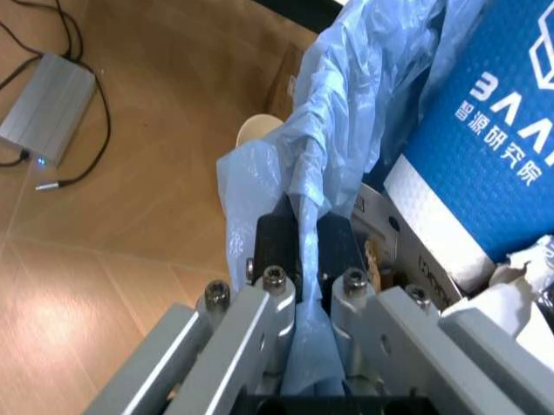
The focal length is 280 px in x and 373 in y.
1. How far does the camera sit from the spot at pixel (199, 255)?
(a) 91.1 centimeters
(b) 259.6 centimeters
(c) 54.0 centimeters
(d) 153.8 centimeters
(a)
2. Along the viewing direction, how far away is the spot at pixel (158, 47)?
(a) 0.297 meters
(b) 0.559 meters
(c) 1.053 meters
(c)
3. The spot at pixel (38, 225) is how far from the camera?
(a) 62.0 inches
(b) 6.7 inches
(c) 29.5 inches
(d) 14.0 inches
(c)
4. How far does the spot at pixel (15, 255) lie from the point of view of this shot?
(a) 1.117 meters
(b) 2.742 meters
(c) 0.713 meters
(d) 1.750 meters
(c)
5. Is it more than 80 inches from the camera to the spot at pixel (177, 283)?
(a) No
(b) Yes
(a)
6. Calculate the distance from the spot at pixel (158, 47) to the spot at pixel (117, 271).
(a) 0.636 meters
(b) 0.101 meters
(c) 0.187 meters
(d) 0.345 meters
(a)
